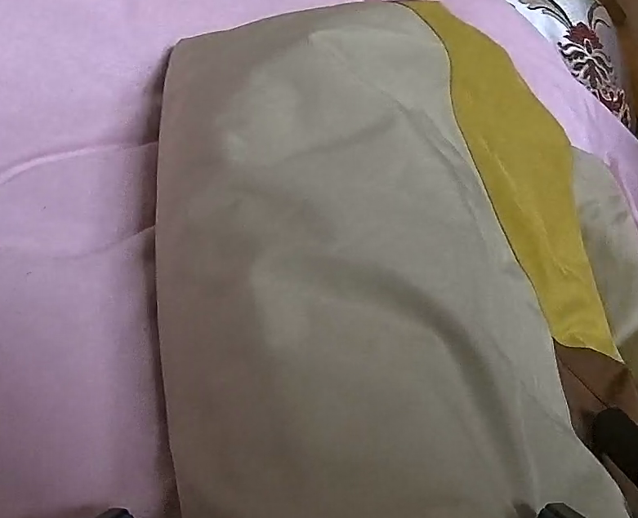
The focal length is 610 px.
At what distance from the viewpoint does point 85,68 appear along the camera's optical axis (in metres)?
0.235

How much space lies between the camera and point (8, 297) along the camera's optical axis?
0.150 m

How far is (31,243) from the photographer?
0.168m

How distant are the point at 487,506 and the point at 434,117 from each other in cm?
14.6

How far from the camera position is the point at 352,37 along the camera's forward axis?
0.723 feet

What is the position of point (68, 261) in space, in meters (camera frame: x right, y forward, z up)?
(-0.073, 0.172, 0.001)

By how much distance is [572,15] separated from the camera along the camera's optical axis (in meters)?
0.477

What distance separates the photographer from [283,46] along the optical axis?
217 millimetres

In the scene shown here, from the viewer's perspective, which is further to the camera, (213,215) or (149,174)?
(149,174)

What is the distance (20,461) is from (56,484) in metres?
0.010

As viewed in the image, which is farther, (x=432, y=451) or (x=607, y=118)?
(x=607, y=118)

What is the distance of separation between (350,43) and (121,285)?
118 mm

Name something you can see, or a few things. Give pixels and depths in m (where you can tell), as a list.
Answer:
- yellow panel (525, 164)
- patterned pillow (558, 9): 0.475 m
- large garment (354, 311)

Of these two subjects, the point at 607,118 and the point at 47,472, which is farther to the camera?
the point at 607,118

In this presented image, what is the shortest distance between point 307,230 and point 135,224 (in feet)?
0.229

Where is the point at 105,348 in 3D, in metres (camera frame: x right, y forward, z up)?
(-0.058, 0.160, -0.023)

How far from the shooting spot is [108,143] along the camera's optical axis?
0.222 meters

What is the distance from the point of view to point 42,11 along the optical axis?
23.3cm
